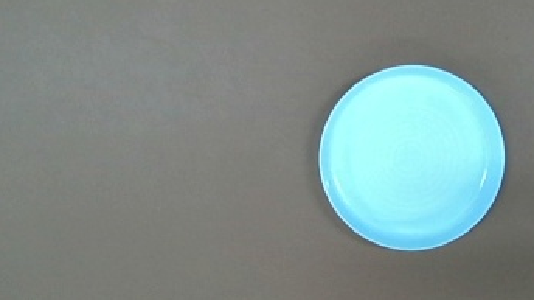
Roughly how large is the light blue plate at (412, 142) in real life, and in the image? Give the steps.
Actual size ≈ 18.5 cm
Opposite edges: (412, 66), (412, 249)
Size in pixels = 249 - 66 = 183 px
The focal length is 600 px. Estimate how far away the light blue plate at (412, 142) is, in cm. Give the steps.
Distance from the camera = focal length * actual size / size in pixels = 600 * 18.5 / 183 = 60.7 cm
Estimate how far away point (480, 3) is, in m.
0.613
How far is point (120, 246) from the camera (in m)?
0.623
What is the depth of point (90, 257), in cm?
62.4
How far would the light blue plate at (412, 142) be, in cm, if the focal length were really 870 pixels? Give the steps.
Distance from the camera = focal length * actual size / size in pixels = 870 * 18.5 / 183 = 88.0 cm
